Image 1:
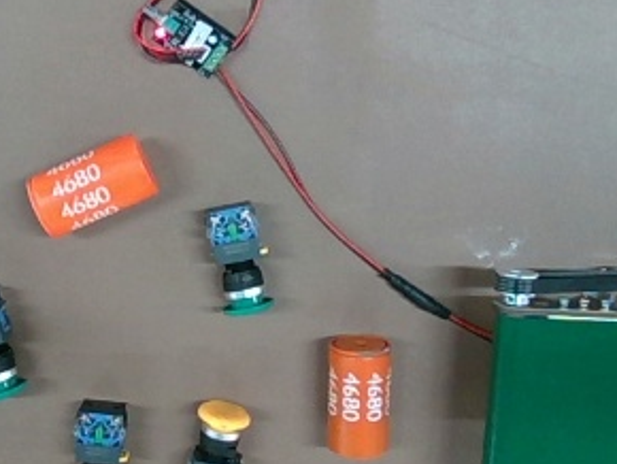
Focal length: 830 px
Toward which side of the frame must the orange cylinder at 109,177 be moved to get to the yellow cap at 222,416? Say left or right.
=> Right.
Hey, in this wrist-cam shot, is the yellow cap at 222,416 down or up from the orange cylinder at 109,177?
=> Down.
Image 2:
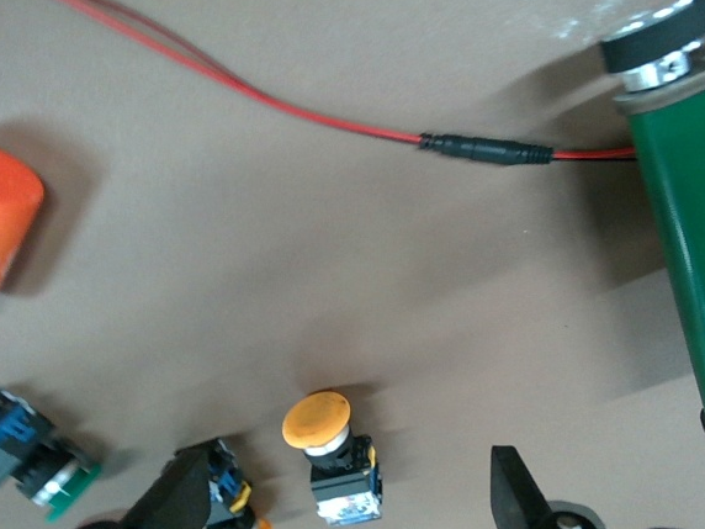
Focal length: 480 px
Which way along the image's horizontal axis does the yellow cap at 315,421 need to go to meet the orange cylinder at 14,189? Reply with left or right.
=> Left.
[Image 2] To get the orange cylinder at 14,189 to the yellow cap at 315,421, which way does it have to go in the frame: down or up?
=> Down.
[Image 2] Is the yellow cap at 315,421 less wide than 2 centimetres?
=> No.
